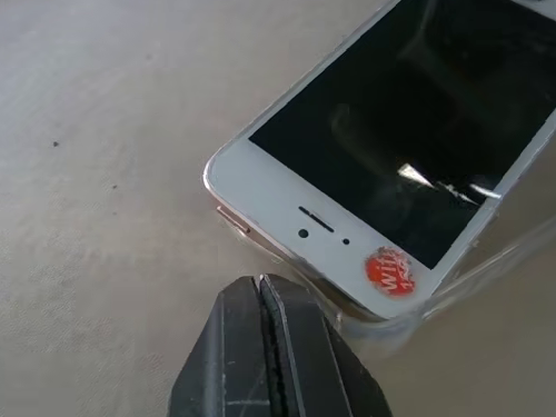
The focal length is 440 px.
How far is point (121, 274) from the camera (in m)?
0.111
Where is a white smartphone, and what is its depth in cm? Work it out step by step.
Pixel: (323, 196)
Endpoints: (321, 63), (502, 197)
Size in pixels = sqrt((502 - 321)^2 + (197 - 63)^2) = 225 px
True size ≈ 5.9 cm
Depth = focal length * true size / size in pixels = 440 * 5.9 / 225 = 11.5 cm
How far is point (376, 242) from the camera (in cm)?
9.9
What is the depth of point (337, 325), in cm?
10.4
